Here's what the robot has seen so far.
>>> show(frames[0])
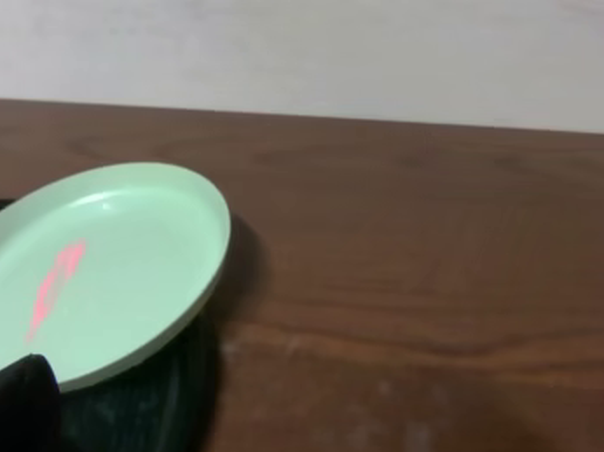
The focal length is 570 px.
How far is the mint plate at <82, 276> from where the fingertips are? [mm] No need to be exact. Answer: Approximately 311 millimetres
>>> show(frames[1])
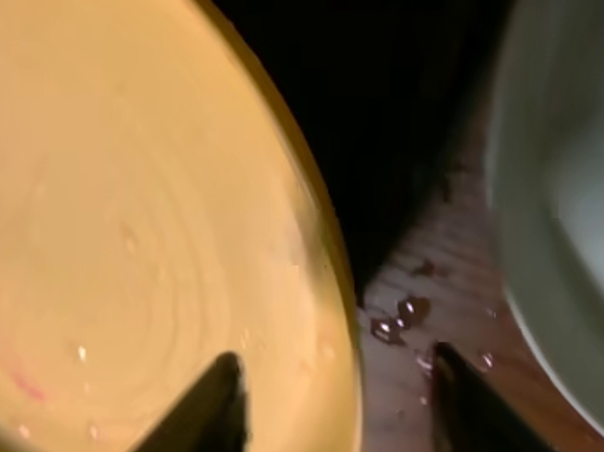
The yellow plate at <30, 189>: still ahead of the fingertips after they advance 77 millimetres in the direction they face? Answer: Nope
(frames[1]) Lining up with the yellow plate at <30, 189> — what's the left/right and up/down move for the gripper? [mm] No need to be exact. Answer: 74 millimetres left, 11 millimetres up
